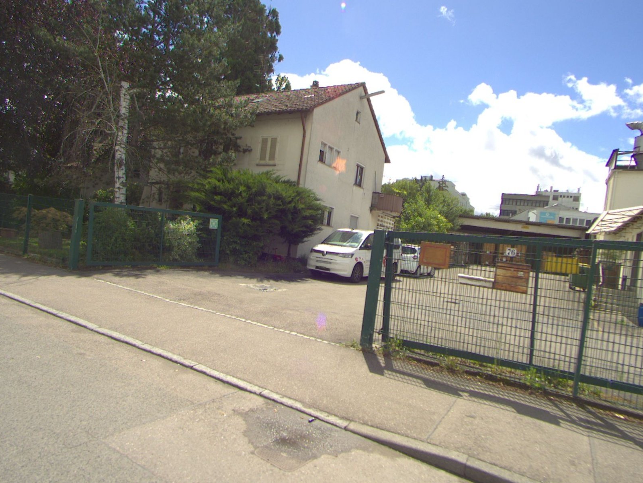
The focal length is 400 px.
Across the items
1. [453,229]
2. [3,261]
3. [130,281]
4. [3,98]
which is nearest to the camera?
[130,281]

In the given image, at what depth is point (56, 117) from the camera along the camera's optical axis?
15.0m

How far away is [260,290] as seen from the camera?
997 cm

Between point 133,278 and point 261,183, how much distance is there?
5821mm

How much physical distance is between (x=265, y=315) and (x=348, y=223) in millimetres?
14584

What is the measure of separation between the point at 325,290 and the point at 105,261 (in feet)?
19.9

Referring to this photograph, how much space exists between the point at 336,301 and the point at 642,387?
586cm

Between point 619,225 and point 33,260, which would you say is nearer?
point 33,260

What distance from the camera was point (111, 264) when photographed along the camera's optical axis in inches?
414

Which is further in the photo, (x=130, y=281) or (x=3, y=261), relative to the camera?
(x=3, y=261)

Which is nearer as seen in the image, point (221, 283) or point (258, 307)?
point (258, 307)

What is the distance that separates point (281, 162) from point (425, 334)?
1294cm

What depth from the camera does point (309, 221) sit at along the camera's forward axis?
14609mm

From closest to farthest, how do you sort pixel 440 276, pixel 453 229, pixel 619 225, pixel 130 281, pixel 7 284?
1. pixel 440 276
2. pixel 7 284
3. pixel 130 281
4. pixel 619 225
5. pixel 453 229

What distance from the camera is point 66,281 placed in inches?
336

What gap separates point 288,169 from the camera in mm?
18165

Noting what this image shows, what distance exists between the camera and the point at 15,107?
626 inches

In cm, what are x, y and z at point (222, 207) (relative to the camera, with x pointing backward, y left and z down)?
(-1330, 332, -111)

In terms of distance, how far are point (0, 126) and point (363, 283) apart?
1498 cm

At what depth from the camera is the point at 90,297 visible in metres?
7.39

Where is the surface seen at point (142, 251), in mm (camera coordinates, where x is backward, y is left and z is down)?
(-11351, 5160, 275)

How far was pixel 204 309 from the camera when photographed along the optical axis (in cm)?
729

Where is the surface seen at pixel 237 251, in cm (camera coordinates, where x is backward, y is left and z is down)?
(-1395, 295, 34)
